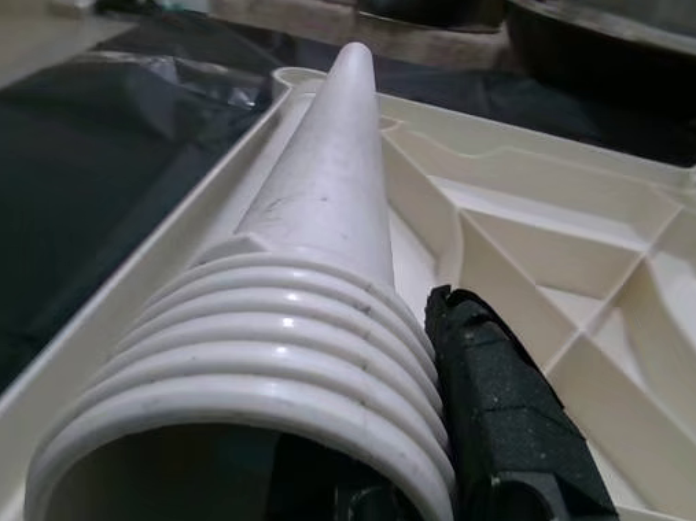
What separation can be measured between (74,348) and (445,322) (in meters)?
0.116

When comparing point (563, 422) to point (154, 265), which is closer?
point (563, 422)

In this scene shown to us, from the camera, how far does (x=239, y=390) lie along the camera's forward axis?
0.182ft

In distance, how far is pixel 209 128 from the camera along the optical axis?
388 mm

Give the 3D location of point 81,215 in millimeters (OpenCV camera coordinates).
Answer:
(-129, -22, 274)

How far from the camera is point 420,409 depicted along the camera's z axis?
6.4 cm

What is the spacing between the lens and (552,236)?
27.2 cm

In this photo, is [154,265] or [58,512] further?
[154,265]

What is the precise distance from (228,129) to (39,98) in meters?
0.127

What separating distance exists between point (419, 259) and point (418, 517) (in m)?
0.218

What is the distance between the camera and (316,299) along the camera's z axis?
2.60 inches

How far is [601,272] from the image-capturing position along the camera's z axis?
0.273 metres

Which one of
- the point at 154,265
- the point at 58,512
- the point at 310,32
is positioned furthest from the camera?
the point at 310,32

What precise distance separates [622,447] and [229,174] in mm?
190

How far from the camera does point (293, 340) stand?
6.1 centimetres

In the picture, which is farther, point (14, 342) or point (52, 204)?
point (52, 204)

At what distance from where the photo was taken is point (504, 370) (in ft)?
0.231

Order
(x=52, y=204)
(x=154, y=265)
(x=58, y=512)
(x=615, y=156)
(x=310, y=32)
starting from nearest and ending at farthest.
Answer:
(x=58, y=512) < (x=154, y=265) < (x=52, y=204) < (x=615, y=156) < (x=310, y=32)

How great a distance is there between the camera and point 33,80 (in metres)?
0.403

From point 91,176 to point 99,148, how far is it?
0.121 ft

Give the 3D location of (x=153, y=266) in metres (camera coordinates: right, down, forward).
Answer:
(-0.067, 0.002, 0.193)

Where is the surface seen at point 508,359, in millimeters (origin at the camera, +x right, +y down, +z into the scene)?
(21, 13, 73)
